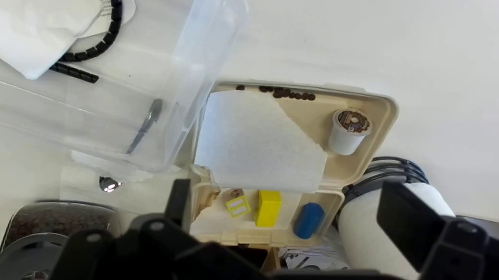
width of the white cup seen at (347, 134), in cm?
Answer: Maybe 4 cm.
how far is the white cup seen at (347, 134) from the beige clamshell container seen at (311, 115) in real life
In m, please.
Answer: About 0.05 m.
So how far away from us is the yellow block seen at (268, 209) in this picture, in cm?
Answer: Depth: 52 cm.
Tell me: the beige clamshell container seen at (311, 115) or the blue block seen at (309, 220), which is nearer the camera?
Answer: It's the beige clamshell container.
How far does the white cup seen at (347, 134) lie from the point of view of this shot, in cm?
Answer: The depth is 44 cm.
